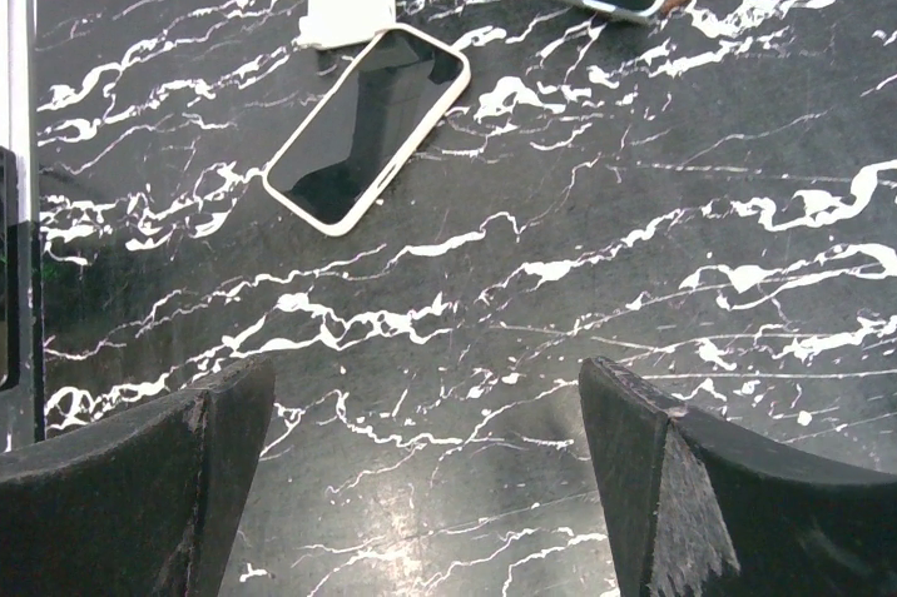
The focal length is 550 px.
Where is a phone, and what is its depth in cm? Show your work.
Pixel: (336, 164)
Opposite edges: (296, 213), (436, 40)
Size in pixels = sqrt((436 - 296)**2 + (213 - 40)**2) = 223 px
Physical size ~ 15.2 cm
Depth = focal length * physical size / size in pixels = 550 * 15.2 / 223 = 37.5 cm
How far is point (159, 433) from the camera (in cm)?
8.9
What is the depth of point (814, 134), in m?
0.32
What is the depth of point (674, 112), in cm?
33.8
